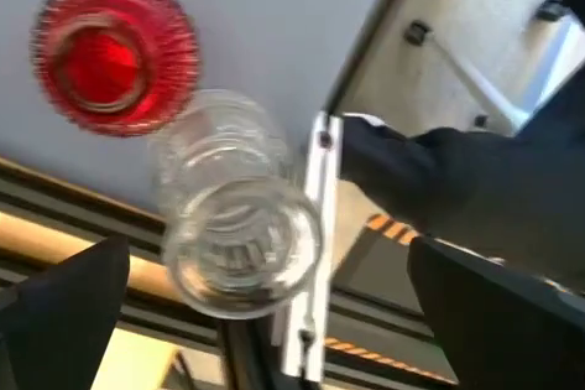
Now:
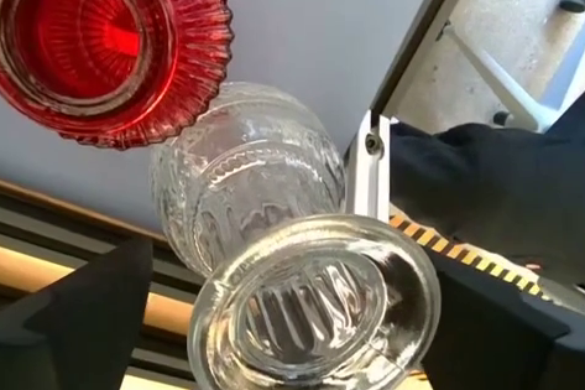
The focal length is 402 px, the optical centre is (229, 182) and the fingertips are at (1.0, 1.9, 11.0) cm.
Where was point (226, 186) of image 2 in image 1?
[197, 165]
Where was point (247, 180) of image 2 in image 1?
[213, 161]
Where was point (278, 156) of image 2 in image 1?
[237, 145]
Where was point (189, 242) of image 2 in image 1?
[171, 207]
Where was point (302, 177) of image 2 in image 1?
[251, 160]
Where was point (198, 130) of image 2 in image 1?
[179, 125]
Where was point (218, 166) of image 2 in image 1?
[192, 151]
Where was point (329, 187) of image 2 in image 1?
[272, 167]
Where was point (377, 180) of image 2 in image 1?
[326, 168]
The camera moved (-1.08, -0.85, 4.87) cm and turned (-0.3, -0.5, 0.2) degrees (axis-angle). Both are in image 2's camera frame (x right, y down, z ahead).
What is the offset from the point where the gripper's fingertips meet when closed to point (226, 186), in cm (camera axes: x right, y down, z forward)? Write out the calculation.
In image 1: (197, 165)
Lens distortion: small
Corrected for the turn = (197, 165) rotated by (0.3, 0.5, -0.2) degrees = (200, 163)
Shift in x = 200 - 226 = -26 px
Pixels from centre = 200 - 229 = -29 px
Depth = (focal length · move right - pixels from centre · move ahead) / shift = (402 · (-1.08) - (-29) · 4.87) / (-26) = (-434.16 - (-141.23)) / (-26) = -292.93 / (-26) = 11.3 cm
Right of the camera = (x - centre x) · depth / focal length = (226 - 229) · 11.3 / 402 = -0.1 cm
Down from the camera = (y - centre y) · depth / focal length = (186 - 182) · 11.3 / 402 = 0.1 cm
Offset = (right, down, depth) - fingertips = (-0.1, 0.1, 11.3) - (1.0, 1.9, 11.0) = (-1.1, -1.8, 0.3) cm
Between the fingers? maybe
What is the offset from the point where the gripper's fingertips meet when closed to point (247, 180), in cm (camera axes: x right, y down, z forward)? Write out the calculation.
In image 1: (213, 161)
Lens distortion: small
Corrected for the turn = (213, 161) rotated by (0.3, 0.5, -0.2) degrees = (216, 159)
Shift in x = 216 - 247 = -31 px
Pixels from centre = 216 - 229 = -13 px
Depth = (focal length · move right - pixels from centre · move ahead) / shift = (402 · (-1.08) - (-13) · 4.87) / (-31) = (-434.16 - (-63.31)) / (-31) = -370.85 / (-31) = 12.0 cm
Right of the camera = (x - centre x) · depth / focal length = (247 - 229) · 12.0 / 402 = 0.5 cm
Down from the camera = (y - centre y) · depth / focal length = (180 - 182) · 12.0 / 402 = -0.1 cm
Offset = (right, down, depth) - fingertips = (0.5, -0.1, 12.0) - (1.0, 1.9, 11.0) = (-0.5, -2.0, 1.0) cm
Between the fingers? no
